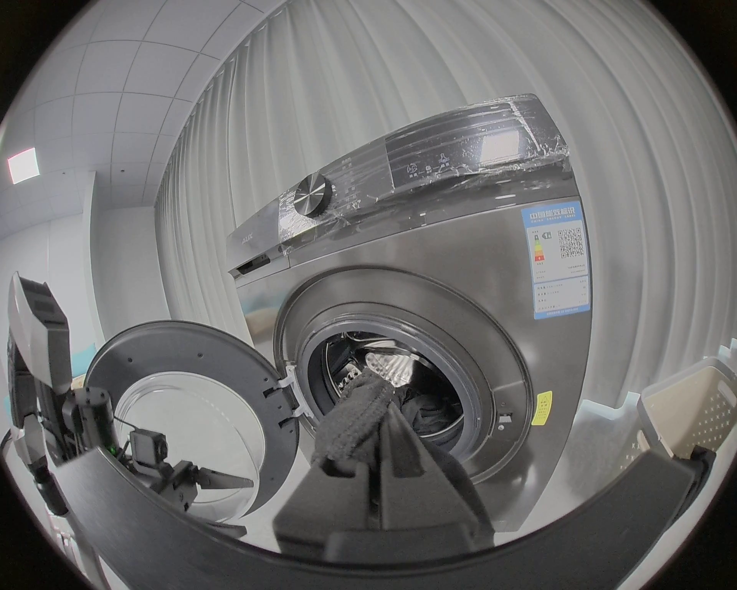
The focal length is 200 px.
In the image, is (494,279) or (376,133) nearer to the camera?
(494,279)

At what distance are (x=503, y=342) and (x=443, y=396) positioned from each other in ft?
1.13

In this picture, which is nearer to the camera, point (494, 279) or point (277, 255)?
point (494, 279)

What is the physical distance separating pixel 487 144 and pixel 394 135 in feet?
0.34

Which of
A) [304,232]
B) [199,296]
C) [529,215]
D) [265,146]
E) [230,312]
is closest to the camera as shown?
[529,215]

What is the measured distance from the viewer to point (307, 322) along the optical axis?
0.33m

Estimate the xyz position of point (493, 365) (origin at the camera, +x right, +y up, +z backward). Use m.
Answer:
(0.145, -0.083, -0.204)

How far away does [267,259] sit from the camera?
1.062ft

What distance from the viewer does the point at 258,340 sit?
407 millimetres

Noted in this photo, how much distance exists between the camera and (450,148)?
164 mm

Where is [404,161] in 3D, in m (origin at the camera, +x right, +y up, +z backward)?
(0.038, 0.142, -0.188)

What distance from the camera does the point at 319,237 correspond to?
10.21 inches

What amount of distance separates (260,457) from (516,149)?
60.1 centimetres

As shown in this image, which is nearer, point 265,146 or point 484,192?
point 484,192

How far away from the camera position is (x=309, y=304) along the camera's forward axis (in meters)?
0.31

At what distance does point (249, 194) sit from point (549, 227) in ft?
3.94

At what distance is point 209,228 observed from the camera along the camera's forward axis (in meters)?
1.18

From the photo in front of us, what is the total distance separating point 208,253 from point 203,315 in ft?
2.26

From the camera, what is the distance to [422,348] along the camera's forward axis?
0.772 feet

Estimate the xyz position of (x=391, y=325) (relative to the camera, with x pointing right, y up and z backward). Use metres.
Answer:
(0.027, -0.039, -0.250)

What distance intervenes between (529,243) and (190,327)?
0.49m

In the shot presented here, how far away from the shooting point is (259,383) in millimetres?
329

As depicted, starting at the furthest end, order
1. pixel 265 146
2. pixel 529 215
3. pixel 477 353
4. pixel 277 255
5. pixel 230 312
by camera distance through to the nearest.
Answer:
1. pixel 230 312
2. pixel 265 146
3. pixel 277 255
4. pixel 477 353
5. pixel 529 215
